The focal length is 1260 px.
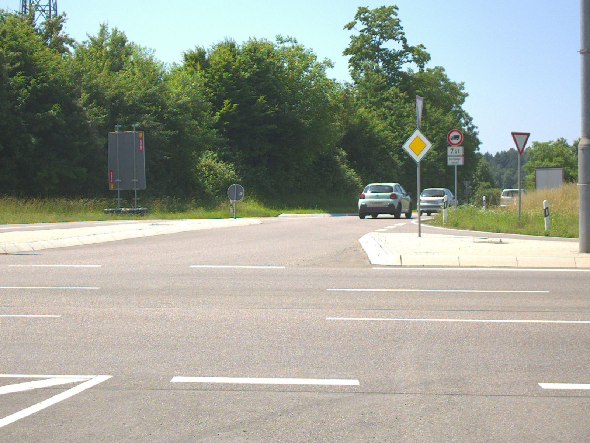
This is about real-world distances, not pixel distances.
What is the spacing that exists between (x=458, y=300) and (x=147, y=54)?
2282 inches

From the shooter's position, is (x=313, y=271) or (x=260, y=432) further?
(x=313, y=271)

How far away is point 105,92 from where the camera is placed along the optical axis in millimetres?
64855

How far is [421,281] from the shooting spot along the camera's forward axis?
754 inches

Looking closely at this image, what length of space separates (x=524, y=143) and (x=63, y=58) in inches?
1257

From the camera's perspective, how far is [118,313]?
48.7 ft

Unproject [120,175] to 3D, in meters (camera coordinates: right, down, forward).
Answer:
(-9.48, -2.49, 68.30)

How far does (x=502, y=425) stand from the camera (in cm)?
851

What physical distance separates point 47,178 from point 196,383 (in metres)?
53.4

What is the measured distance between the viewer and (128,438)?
7838mm

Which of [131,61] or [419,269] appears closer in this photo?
[419,269]

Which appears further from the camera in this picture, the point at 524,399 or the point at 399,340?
the point at 399,340

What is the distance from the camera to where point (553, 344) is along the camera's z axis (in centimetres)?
1255

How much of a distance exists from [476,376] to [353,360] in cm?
127

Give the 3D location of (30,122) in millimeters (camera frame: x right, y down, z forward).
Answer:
(-12699, -4746, 60499)

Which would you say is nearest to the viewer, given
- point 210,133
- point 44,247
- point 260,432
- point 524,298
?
point 260,432

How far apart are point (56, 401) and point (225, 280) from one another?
32.4 ft

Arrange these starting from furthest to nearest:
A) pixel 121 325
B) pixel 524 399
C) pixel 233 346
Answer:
pixel 121 325 → pixel 233 346 → pixel 524 399

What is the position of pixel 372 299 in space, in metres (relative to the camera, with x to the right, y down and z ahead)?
(1.01, 1.02, 16.59)

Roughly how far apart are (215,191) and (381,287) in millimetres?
57553

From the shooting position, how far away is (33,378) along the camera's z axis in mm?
10129

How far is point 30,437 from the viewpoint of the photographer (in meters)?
7.89

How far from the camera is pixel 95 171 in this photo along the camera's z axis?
63414 mm
